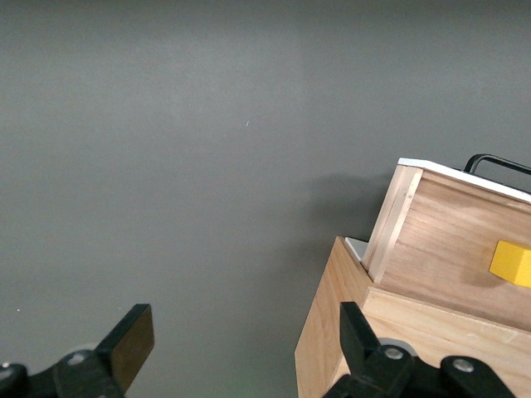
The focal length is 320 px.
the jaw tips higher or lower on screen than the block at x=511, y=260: Lower.
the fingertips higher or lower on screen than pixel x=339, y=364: Higher.
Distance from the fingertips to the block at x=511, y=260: 40.8 centimetres.
